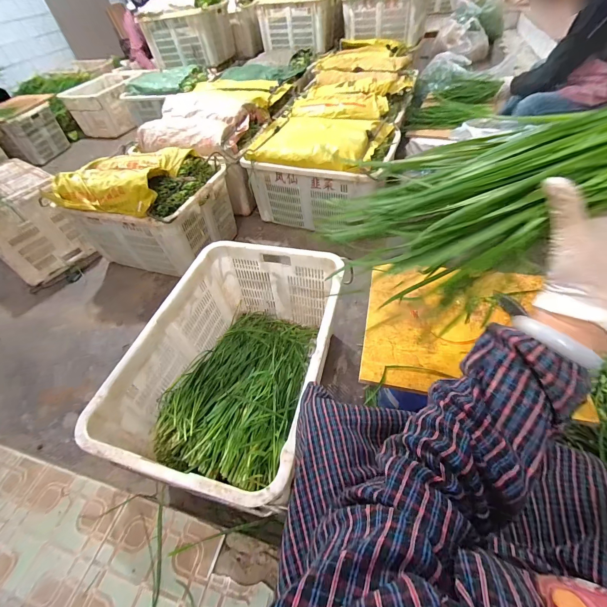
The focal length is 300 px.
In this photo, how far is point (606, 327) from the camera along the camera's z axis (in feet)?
0.79

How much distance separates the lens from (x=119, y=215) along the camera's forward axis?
120.3cm

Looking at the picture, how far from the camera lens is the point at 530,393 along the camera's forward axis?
0.25 metres

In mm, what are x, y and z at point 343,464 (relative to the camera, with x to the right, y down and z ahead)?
(62, 246, 462)

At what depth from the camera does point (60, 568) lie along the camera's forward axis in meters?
0.63

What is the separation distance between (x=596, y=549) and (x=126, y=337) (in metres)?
1.44

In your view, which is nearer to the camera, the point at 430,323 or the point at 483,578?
the point at 483,578

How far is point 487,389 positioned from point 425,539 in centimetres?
13.4

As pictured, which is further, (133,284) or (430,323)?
(133,284)

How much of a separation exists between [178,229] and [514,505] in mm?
1253

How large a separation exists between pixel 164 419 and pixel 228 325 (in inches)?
17.51

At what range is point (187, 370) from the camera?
939 millimetres

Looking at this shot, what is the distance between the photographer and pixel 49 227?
1.52 meters

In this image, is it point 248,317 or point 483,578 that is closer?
point 483,578

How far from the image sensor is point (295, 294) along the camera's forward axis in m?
1.10

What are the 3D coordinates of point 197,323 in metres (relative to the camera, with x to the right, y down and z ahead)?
(-0.351, 0.067, 0.994)

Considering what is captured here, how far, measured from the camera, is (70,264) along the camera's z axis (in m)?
1.64

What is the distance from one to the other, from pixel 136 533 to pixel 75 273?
145.7 cm

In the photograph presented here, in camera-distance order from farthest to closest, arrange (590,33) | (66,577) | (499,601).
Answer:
1. (590,33)
2. (66,577)
3. (499,601)

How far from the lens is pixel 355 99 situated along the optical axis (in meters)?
1.57

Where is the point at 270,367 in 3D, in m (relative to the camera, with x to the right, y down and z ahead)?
(-0.109, 0.213, 1.005)

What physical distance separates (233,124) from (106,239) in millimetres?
844

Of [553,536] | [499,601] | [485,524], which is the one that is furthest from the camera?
[553,536]
